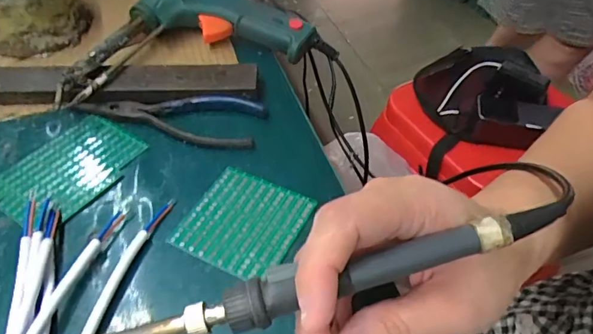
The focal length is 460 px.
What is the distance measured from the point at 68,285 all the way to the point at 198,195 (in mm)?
91

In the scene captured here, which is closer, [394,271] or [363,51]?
[394,271]

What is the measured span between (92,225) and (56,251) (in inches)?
0.98

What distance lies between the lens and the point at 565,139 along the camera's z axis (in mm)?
338

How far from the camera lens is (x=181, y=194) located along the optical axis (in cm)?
30.9

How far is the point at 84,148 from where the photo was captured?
33.9cm

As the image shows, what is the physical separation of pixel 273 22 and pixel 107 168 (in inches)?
7.42

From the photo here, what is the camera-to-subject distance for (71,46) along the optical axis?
0.416 metres

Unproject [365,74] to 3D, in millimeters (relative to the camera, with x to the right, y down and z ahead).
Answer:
(234, -312, 1549)

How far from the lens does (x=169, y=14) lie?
0.399 m

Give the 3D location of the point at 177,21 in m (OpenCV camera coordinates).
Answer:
(-0.104, -0.127, 0.405)

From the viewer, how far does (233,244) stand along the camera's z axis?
0.924ft

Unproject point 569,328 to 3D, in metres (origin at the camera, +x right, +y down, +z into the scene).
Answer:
(0.176, 0.104, 0.294)

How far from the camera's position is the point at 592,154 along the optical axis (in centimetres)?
31.9

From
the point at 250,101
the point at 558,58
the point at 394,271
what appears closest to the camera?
the point at 394,271

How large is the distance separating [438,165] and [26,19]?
1.831ft

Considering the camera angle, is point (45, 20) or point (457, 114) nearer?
point (45, 20)

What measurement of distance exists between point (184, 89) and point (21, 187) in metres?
0.131

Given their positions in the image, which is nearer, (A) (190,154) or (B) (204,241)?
(B) (204,241)

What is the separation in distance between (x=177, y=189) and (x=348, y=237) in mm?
173

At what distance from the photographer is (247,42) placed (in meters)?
0.412

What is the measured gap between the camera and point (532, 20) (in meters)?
0.897

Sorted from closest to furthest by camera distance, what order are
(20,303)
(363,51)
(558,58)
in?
(20,303) < (558,58) < (363,51)
